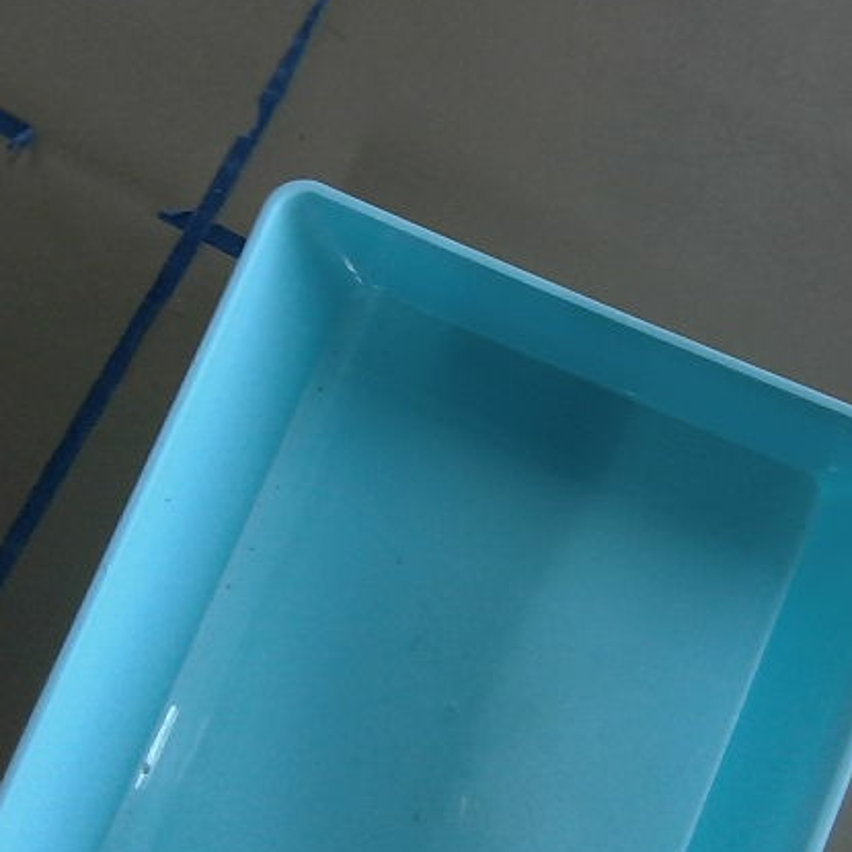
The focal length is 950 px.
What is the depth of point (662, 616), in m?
0.405
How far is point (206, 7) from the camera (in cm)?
44.3
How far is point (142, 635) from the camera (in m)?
0.356
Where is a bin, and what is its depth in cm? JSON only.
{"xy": [633, 374], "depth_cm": 38.0}
